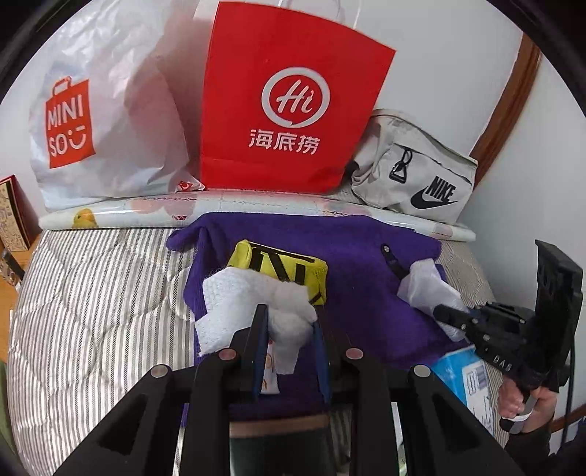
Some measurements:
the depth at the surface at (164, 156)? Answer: ~22.9 centimeters
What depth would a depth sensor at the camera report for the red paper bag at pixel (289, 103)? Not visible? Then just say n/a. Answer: ~23.1 centimeters
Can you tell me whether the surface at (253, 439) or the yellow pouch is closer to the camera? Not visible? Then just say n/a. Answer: The surface at (253, 439)
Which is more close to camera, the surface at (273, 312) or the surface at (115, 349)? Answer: The surface at (273, 312)
